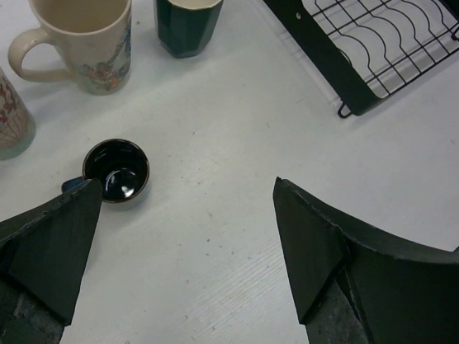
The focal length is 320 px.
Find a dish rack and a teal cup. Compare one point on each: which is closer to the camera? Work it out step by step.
Dish rack: pixel (297, 19), depth ≈ 42.8 cm
Teal cup: pixel (190, 1), depth ≈ 36.4 cm
Compare the depths: 36.4 < 42.8
Closer to the camera: teal cup
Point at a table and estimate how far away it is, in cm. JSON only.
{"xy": [213, 155], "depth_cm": 40.7}
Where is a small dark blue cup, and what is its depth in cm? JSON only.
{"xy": [117, 172], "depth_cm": 37.5}
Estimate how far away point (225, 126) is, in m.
0.42
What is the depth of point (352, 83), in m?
0.40
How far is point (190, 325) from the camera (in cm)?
34.4
